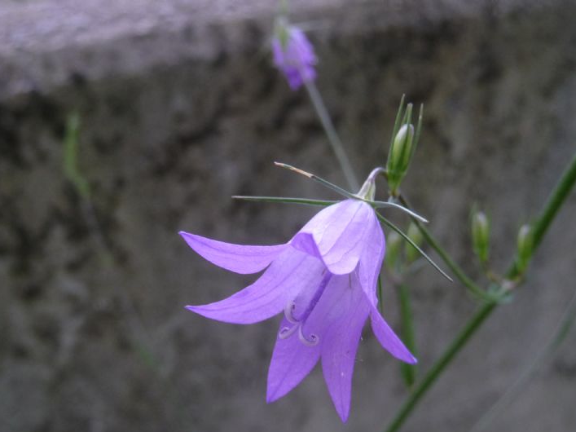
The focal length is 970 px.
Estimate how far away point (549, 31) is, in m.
0.152
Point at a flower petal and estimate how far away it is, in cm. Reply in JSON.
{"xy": [340, 337], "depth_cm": 9.0}
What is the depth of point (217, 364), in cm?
15.5
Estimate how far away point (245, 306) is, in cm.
8.8
